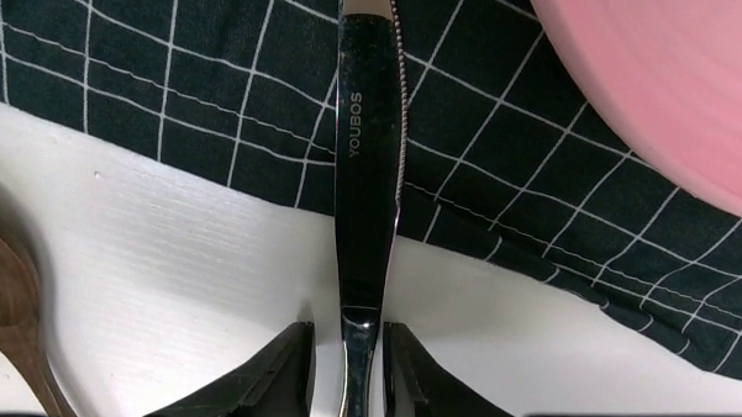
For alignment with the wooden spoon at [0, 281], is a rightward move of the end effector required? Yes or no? No.
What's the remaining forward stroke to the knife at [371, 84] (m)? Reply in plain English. The axial distance from the jaws to the knife at [371, 84] is 0.014 metres.
